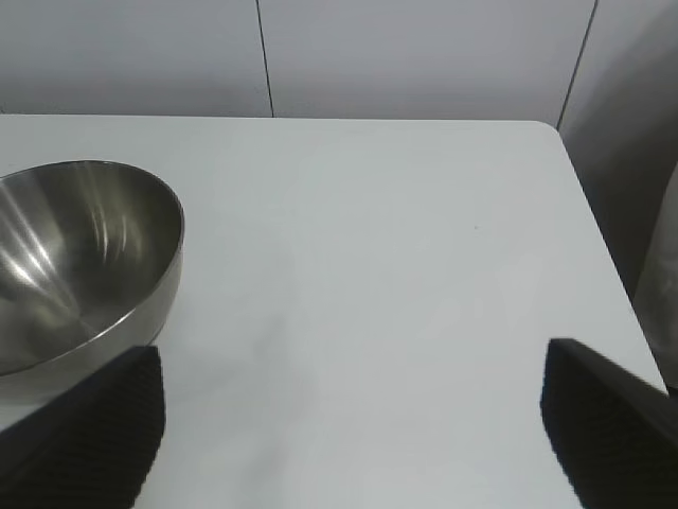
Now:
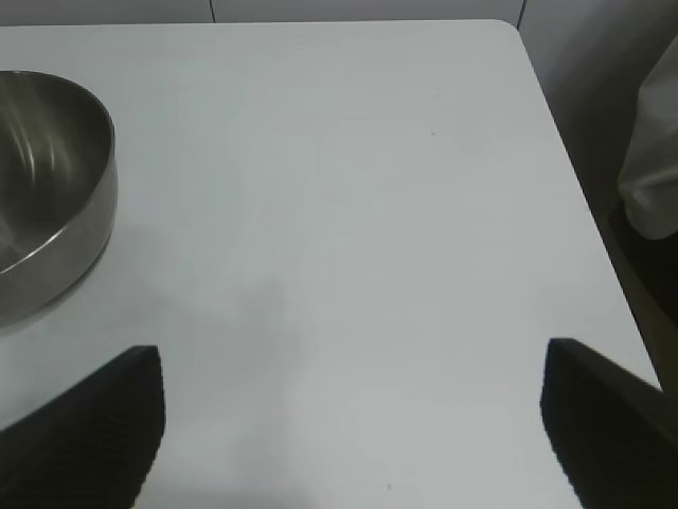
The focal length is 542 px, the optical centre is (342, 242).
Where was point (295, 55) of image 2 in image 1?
[346, 148]
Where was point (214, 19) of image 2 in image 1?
[273, 114]
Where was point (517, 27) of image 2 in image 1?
[558, 127]
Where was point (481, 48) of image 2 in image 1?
[523, 146]
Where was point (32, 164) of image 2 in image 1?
[105, 243]
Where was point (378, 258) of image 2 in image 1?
[424, 347]
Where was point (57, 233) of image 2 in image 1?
[130, 312]
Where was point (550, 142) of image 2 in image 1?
[593, 239]
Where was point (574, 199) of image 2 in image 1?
[620, 298]
